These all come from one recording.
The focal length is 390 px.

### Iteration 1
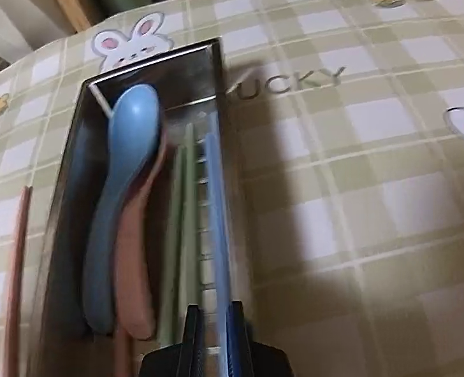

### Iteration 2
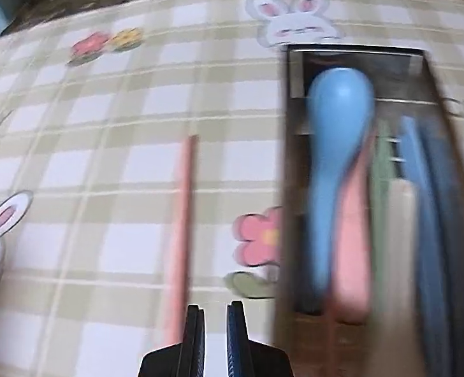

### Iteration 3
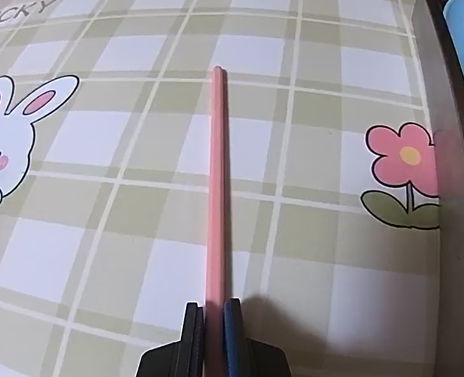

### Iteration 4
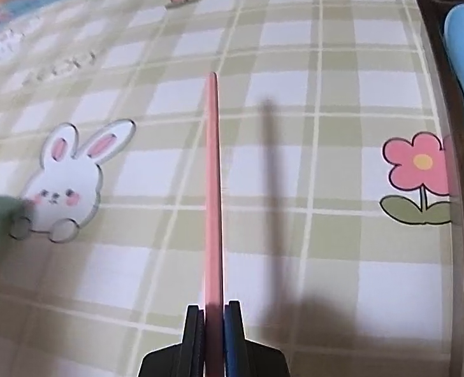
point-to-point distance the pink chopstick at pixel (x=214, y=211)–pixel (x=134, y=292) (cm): 6.1
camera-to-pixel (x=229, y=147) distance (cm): 21.0
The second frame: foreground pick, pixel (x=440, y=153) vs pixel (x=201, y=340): pixel (x=201, y=340)
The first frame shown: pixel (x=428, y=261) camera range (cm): 16.3
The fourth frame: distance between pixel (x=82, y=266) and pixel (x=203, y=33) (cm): 19.8
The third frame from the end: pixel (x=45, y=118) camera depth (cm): 30.3
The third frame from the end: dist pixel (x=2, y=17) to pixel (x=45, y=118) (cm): 33.9
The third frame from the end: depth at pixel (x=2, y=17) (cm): 49.0
